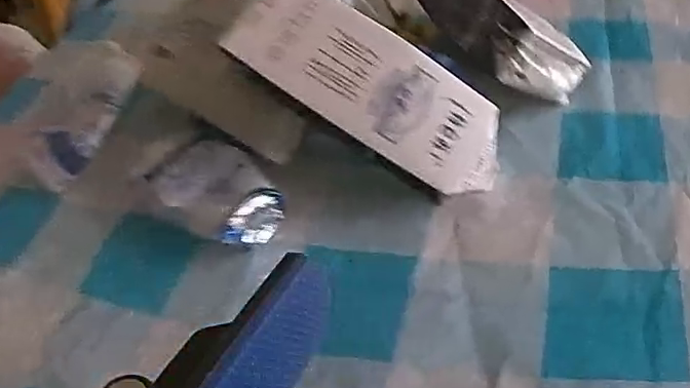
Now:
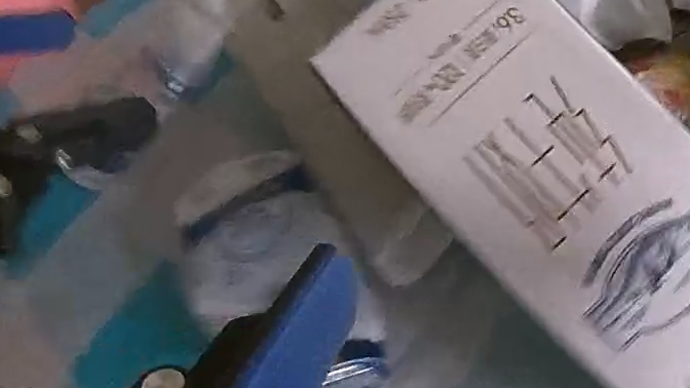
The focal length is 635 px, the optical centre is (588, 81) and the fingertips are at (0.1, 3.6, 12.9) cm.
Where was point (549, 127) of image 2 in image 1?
[339, 49]
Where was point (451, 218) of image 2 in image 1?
[303, 97]
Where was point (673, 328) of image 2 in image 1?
[416, 128]
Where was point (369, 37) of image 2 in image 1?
[247, 26]
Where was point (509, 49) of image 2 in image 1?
[315, 19]
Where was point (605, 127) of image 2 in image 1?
[365, 44]
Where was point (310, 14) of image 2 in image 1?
[190, 47]
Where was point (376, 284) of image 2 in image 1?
[266, 168]
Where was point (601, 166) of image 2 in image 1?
[367, 61]
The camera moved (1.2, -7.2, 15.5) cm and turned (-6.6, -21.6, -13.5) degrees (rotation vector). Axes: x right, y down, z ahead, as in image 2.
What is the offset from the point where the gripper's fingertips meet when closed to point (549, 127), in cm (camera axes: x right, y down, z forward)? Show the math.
Same point in image 1: (339, 49)
Lens distortion: large, but it has little effect on this depth
Without the rotation = (339, 49) rotated by (6.6, 21.6, 13.5) degrees = (608, -48)
Disparity in y = -48 − 127 = -175 px
Pixels from centre = -48 − 81 = -129 px
Depth = (focal length × move down − pixels from centre × move ahead) ÷ disparity = (635 × (-7.2) − (-129) × 15.5) ÷ (-175) = (-4572 − (-1999.5)) ÷ (-175) = -2572.5 ÷ (-175) = 14.7 cm
Right of the camera = (x − centre x) × depth ÷ focal length = (549 − 588) × 14.7 ÷ 635 = -0.9 cm
Down from the camera = (y − centre y) × depth ÷ focal length = (127 − 81) × 14.7 ÷ 635 = 1.1 cm
Offset = (right, down, depth) − fingertips = (-0.9, 1.1, 14.7) − (0.1, 3.6, 12.9) = (-1.0, -2.5, 1.8) cm
Between the fingers? no
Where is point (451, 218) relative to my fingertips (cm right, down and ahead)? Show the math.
Same point in image 1: (303, 97)
Lens distortion: large, but it has little effect on this depth
Without the rotation = (303, 97) rotated by (6.6, 21.6, 13.5) degrees = (569, -10)
Disparity in y = -10 − 218 = -228 px
Pixels from centre = -10 − 81 = -91 px
Depth = (focal length × move down − pixels from centre × move ahead) ÷ disparity = (635 × (-7.2) − (-91) × 15.5) ÷ (-228) = (-4572 − (-1410.5)) ÷ (-228) = -3161.5 ÷ (-228) = 13.9 cm
Right of the camera = (x − centre x) × depth ÷ focal length = (451 − 588) × 13.9 ÷ 635 = -3.0 cm
Down from the camera = (y − centre y) × depth ÷ focal length = (218 − 81) × 13.9 ÷ 635 = 3.0 cm
Offset = (right, down, depth) − fingertips = (-3.0, 3.0, 13.9) − (0.1, 3.6, 12.9) = (-3.1, -0.6, 1.0) cm
Between the fingers? maybe
